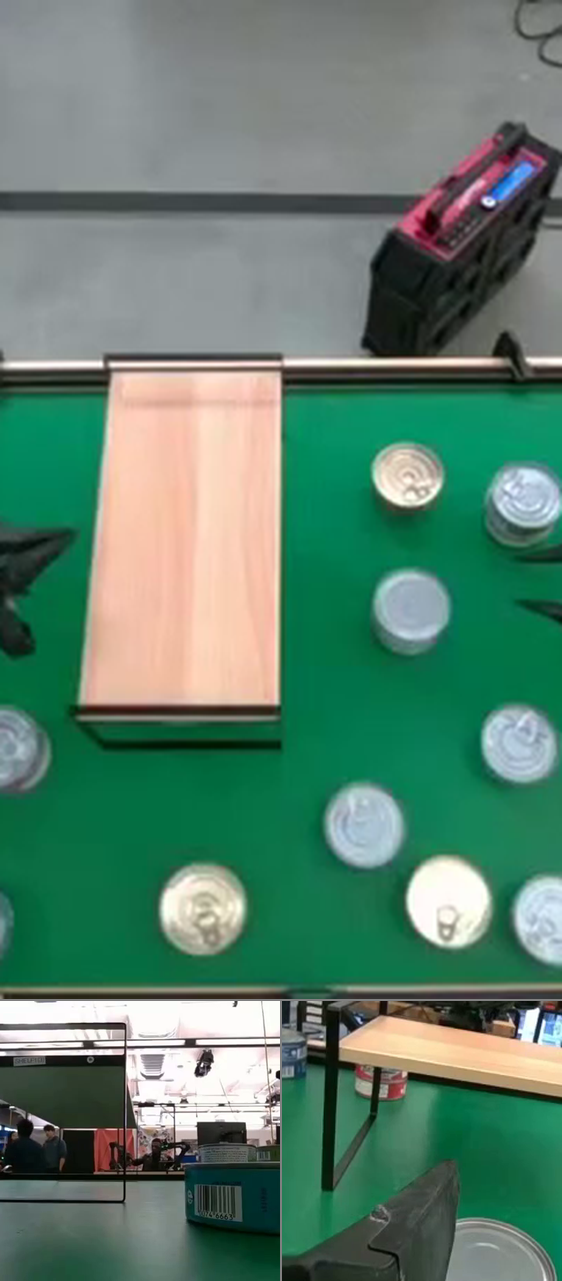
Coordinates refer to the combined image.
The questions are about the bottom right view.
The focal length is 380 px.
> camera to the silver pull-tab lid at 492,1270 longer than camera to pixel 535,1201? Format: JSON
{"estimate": false}
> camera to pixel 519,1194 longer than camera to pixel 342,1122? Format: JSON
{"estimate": false}
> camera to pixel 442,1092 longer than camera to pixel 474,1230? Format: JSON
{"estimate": true}
